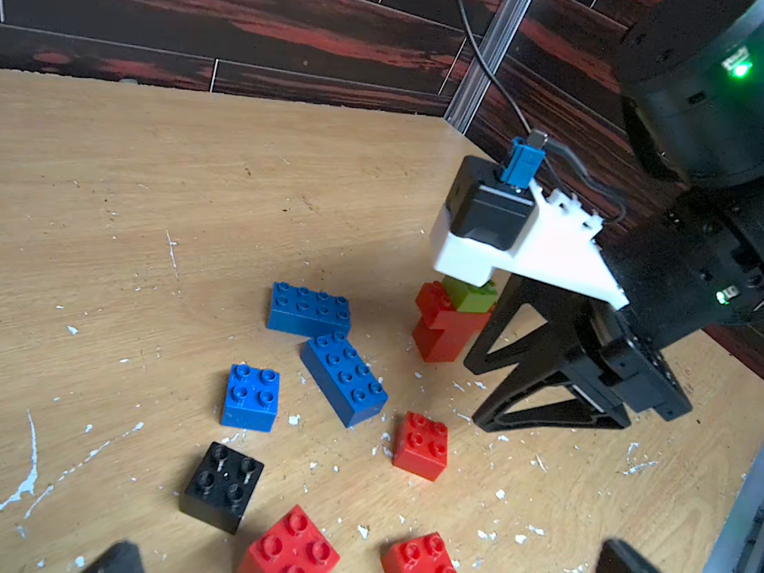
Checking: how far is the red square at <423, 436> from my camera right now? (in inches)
12.2 in

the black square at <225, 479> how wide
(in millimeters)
31 mm

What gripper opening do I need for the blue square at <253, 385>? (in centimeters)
3.2 cm

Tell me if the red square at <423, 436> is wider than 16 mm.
Yes

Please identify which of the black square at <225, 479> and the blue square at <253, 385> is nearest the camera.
The black square

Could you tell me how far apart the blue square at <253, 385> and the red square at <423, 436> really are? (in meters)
0.116 m

